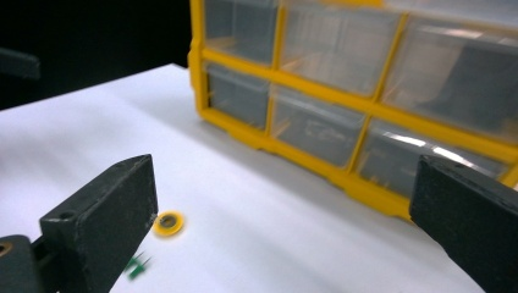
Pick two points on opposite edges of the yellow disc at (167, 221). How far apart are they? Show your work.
Real span ≈ 2.6 cm
Edges: (167, 211), (167, 236)
Apparent span = 236 − 211 = 25 px
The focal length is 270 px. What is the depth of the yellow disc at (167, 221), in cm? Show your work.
Depth = focal length × real span ÷ apparent span = 270 × 2.6 ÷ 25 = 28.1 cm
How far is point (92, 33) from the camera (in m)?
1.155
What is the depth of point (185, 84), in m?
0.560
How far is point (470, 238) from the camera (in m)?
0.069
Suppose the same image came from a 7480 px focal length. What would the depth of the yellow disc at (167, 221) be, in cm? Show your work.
Depth = focal length × real span ÷ apparent span = 7480 × 2.6 ÷ 25 = 777.9 cm
